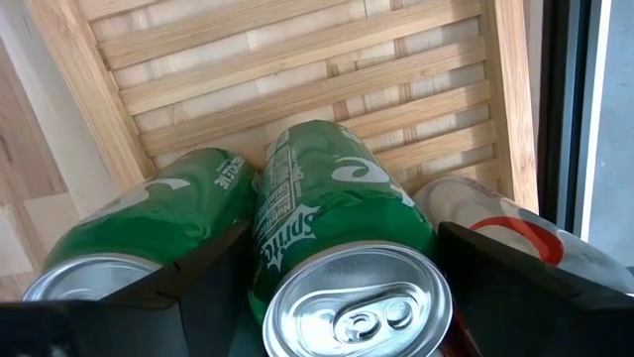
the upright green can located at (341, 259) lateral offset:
0.6 cm to the left
